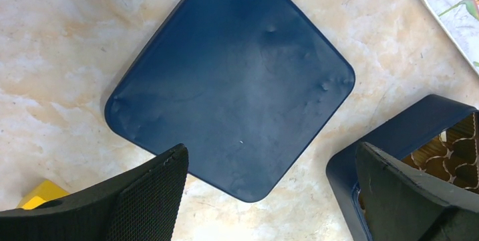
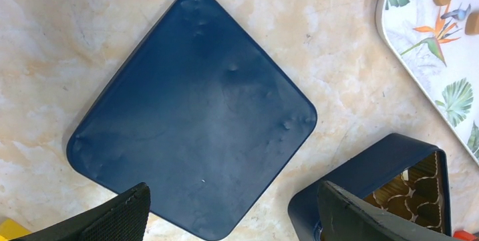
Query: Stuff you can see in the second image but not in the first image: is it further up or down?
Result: Up
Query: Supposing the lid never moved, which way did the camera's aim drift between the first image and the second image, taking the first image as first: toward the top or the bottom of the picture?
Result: The top
